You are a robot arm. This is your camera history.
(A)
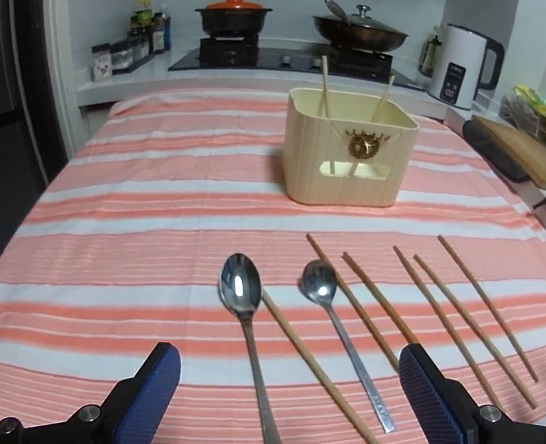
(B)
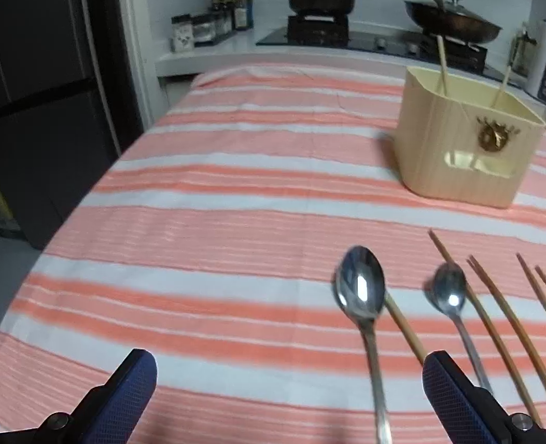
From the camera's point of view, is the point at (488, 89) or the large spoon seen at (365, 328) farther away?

The point at (488, 89), it's more distant.

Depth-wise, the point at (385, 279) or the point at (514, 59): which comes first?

The point at (385, 279), it seems.

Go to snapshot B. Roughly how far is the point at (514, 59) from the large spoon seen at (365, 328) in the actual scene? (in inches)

53.7in or so.

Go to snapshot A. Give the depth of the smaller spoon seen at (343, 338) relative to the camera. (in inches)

Its depth is about 10.8in.

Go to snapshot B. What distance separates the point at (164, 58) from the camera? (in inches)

Estimated at 29.5in.

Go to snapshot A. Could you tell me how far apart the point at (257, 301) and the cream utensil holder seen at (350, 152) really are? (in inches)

They're about 8.4in apart.

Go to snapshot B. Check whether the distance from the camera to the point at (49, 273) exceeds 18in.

no

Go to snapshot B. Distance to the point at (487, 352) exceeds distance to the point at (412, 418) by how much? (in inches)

Roughly 1.2in farther from the camera.

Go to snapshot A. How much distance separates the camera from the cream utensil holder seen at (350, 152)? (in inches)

15.1in from the camera.

